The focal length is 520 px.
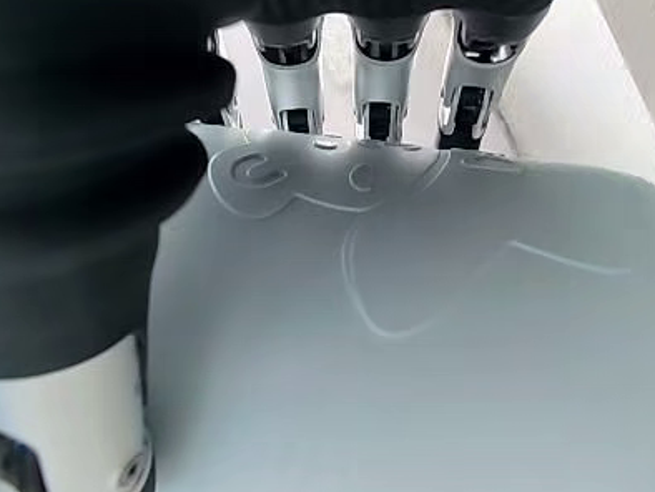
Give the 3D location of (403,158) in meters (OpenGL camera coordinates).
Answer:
(0.018, 0.020, -0.121)

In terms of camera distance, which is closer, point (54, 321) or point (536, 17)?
point (54, 321)

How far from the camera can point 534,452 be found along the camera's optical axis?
112 millimetres

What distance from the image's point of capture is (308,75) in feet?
0.487

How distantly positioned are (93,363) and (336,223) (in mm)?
54

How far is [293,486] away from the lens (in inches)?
4.27

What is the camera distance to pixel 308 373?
107 mm

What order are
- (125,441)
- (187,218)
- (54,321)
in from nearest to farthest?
(54,321)
(125,441)
(187,218)

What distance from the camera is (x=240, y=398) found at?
0.352ft

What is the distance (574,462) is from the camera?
0.372ft

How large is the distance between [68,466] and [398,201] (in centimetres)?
7.7

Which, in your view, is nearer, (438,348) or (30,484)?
(30,484)

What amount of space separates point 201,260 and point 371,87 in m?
0.071

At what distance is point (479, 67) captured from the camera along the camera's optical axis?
133mm

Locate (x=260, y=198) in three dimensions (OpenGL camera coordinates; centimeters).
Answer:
(-1.5, 1.0, -11.3)

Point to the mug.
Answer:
(443, 351)

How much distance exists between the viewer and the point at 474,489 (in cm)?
11.2

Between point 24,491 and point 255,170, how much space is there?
7.1 centimetres
